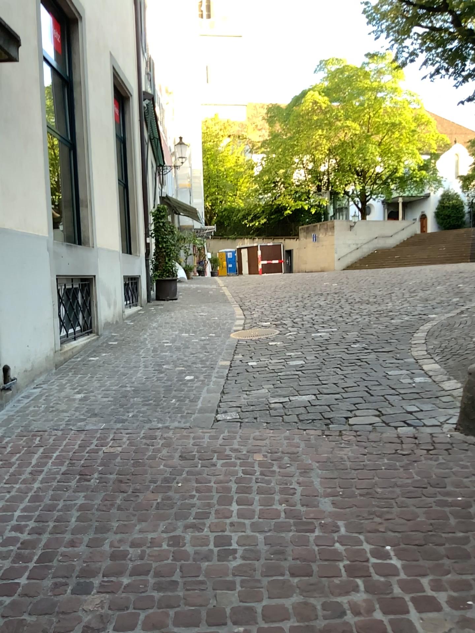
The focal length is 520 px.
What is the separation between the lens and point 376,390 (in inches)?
175

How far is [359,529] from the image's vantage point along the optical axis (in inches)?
94.6

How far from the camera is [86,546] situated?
7.75ft

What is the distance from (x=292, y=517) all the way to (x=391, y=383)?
2322 mm

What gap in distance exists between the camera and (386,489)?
2.76m

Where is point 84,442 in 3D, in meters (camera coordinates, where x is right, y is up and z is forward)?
(-1.03, -0.90, 3.56)

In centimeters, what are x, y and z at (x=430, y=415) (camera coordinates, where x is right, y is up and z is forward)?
(146, -80, 394)

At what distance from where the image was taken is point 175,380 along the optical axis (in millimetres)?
4922

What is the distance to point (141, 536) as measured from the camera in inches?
95.4

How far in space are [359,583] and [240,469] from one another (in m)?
1.15

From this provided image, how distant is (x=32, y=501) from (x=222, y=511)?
104 cm

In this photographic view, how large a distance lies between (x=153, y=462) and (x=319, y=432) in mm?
1161

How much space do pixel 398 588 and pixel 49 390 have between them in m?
3.50

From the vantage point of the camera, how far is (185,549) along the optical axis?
231cm

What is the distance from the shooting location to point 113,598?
2.01 meters

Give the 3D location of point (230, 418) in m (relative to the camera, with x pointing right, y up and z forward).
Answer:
(-0.05, -0.84, 4.05)

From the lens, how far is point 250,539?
93.0 inches
